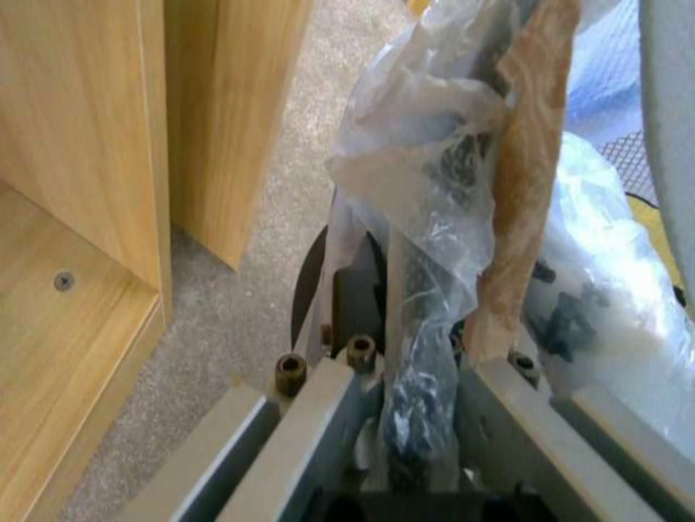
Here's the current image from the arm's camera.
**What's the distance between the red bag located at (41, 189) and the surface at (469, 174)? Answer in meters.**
no red bag in view

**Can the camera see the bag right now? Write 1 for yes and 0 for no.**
1

